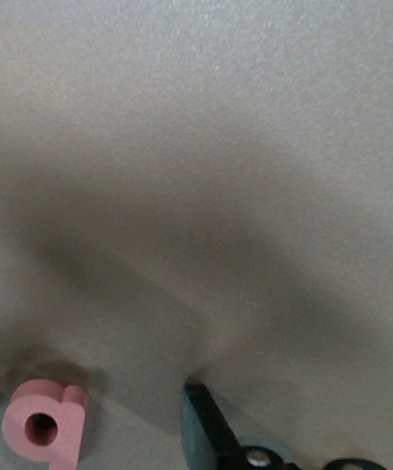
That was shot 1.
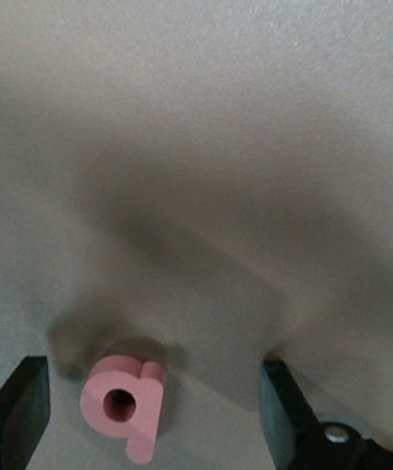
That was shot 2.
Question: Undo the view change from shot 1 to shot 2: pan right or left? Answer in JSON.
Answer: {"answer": "right"}

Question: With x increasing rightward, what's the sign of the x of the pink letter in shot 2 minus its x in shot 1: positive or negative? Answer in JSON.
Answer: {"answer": "positive"}

